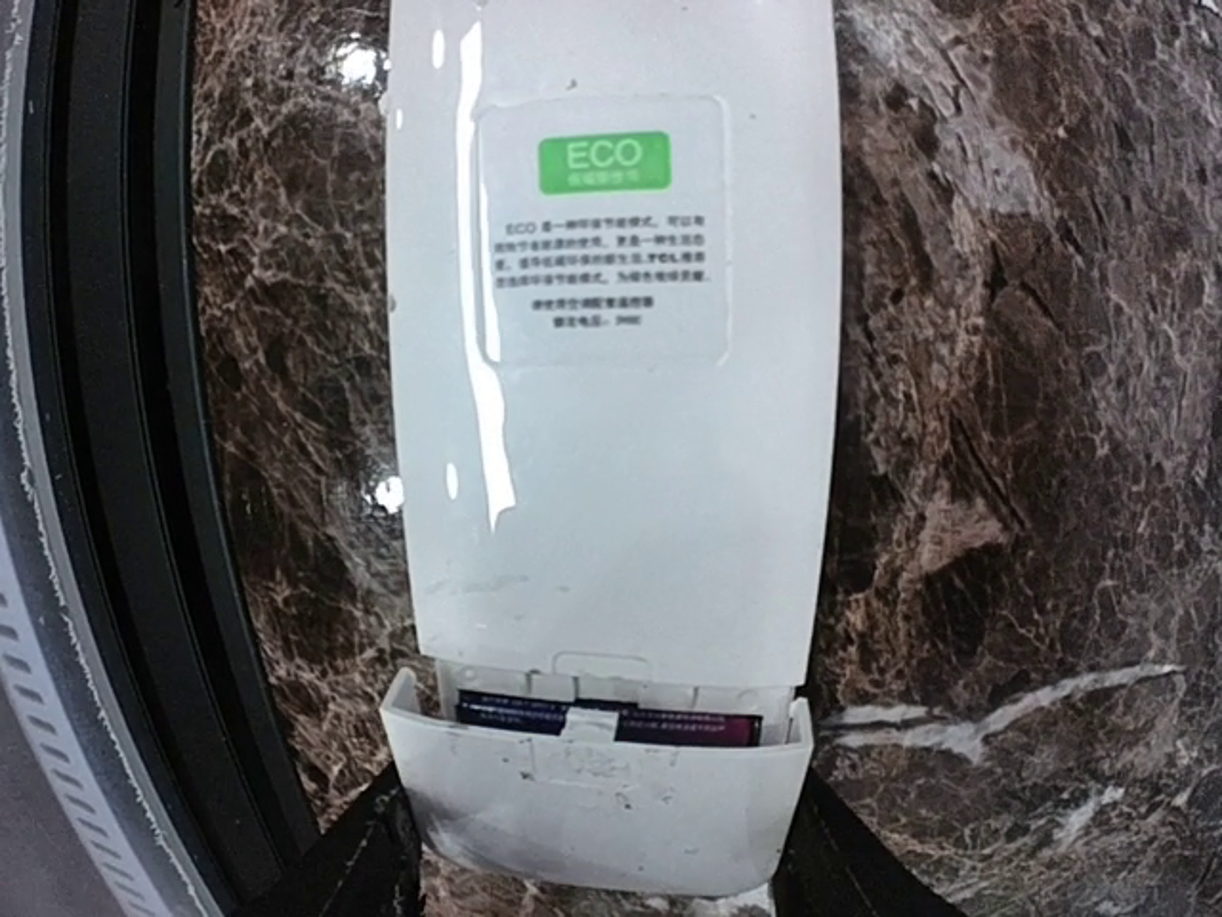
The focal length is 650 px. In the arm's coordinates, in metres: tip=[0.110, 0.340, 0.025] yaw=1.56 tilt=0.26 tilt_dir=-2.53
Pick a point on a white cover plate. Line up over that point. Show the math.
White cover plate: at (592, 803)
Going straight down, the gripper lands at: (595, 792)
Offset right in the picture ~ 0.001 m
Offset up in the picture ~ 0.008 m
Picture right, in the arm's axes = (cos(yaw), sin(yaw)) = (cos(1.56), sin(1.56)) = (0.011, 1.000)
Picture up, in the arm's axes = (-sin(yaw), cos(yaw)) = (-1.000, 0.011)
Move = offset right * picture right + offset up * picture up = 0.001 * (0.011, 1.000) + 0.008 * (-1.000, 0.011) = (-0.008, 0.001) m
New position = tip + move = (0.110, 0.340) + (-0.008, 0.001) = (0.102, 0.341) m
Distance to move = sqrt((-0.008)**2 + 0.001**2) = 0.008 m
Lined up before the move (within 0.02 m)? 0.008 < 0.02, so yes
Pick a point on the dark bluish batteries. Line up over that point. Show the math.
Dark bluish batteries: at (516, 713)
Going straight down, the gripper lands at: (595, 792)
Offset right in the picture ~ -0.011 m
Offset up in the picture ~ 0.017 m
Picture right, in the arm's axes = (cos(yaw), sin(yaw)) = (cos(1.56), sin(1.56)) = (0.011, 1.000)
Picture up, in the arm's axes = (-sin(yaw), cos(yaw)) = (-1.000, 0.011)
Move = offset right * picture right + offset up * picture up = -0.011 * (0.011, 1.000) + 0.017 * (-1.000, 0.011) = (-0.017, -0.011) m
New position = tip + move = (0.110, 0.340) + (-0.017, -0.011) = (0.093, 0.329) m
Distance to move = sqrt((-0.017)**2 + (-0.011)**2) = 0.02025 m
Lined up before the move (within 0.02 m)? 0.02025 >= 0.02, so no
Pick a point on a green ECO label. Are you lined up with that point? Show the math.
Green ECO label: at (604, 163)
Going straight down, the gripper lands at: (595, 792)
Offset right in the picture ~ 0.002 m
Offset up in the picture ~ 0.088 m
Picture right, in the arm's axes = (cos(yaw), sin(yaw)) = (cos(1.56), sin(1.56)) = (0.011, 1.000)
Picture up, in the arm's axes = (-sin(yaw), cos(yaw)) = (-1.000, 0.011)
Move = offset right * picture right + offset up * picture up = 0.002 * (0.011, 1.000) + 0.088 * (-1.000, 0.011) = (-0.088, 0.003) m
New position = tip + move = (0.110, 0.340) + (-0.088, 0.003) = (0.022, 0.343) m
Distance to move = sqrt((-0.088)**2 + 0.003**2) = 0.088 m
Lined up (within 0.02 m)? 0.088 >= 0.02, so no
